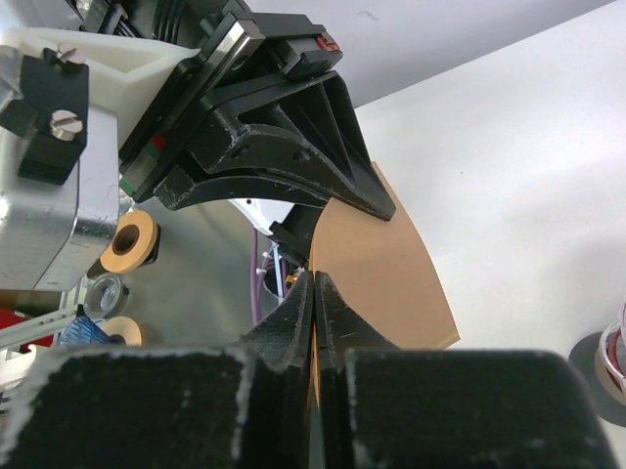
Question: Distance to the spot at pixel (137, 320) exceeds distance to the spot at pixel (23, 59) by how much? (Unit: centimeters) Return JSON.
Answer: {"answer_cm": 55.6}

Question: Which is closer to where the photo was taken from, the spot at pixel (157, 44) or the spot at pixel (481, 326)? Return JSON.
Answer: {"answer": "spot at pixel (157, 44)"}

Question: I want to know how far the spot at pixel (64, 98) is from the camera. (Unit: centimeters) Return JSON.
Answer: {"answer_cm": 8.4}

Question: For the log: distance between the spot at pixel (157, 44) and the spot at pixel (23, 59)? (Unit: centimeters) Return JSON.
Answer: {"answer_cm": 4.0}

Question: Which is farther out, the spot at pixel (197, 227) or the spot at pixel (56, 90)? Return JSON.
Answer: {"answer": "spot at pixel (197, 227)"}

